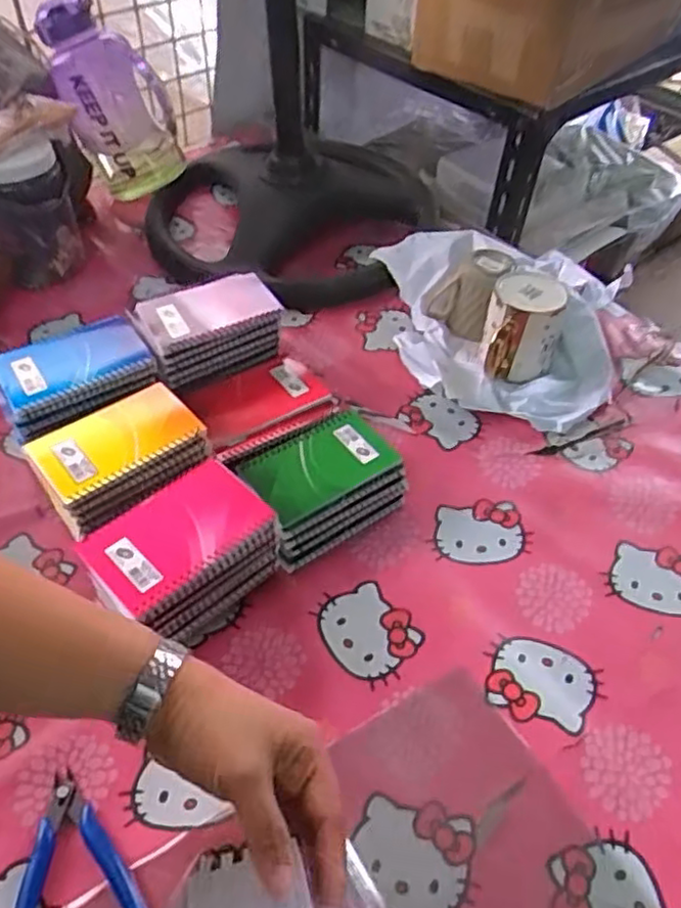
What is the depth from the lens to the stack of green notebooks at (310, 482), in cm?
64.9
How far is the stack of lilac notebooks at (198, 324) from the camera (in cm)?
73.9
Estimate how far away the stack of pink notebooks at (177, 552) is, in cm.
56.9
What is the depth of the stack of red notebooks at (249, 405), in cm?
71.7
